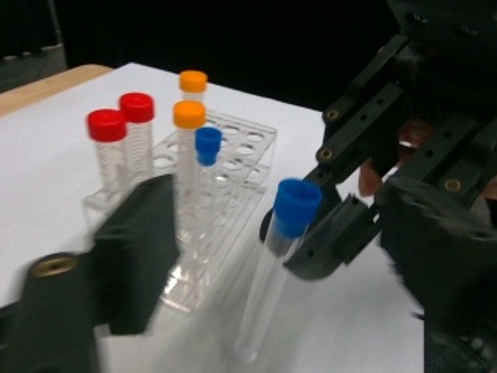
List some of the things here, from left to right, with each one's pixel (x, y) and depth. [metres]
1. red-capped test tube: [107, 131]; 0.180 m
2. red-capped test tube: [137, 108]; 0.197 m
3. clear plastic tube rack: [244, 159]; 0.269 m

